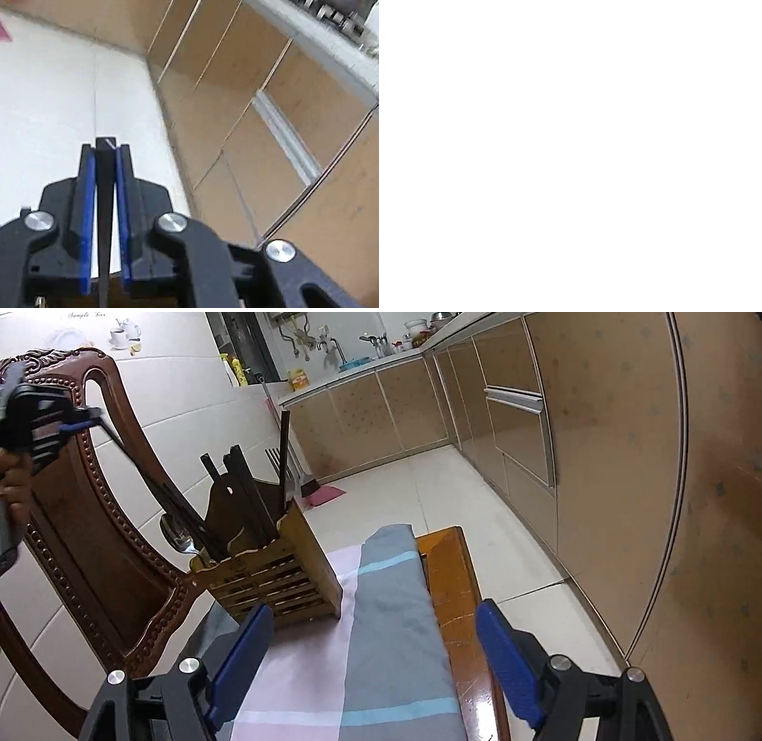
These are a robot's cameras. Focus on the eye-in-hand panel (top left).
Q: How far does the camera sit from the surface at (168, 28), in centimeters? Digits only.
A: 197.1
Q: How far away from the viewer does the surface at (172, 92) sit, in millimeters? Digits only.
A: 1729
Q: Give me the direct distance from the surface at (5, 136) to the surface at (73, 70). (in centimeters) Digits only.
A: 67.8
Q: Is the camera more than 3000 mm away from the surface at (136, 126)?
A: no
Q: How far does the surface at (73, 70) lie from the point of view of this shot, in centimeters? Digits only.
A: 167.1
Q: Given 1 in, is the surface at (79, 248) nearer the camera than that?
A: no
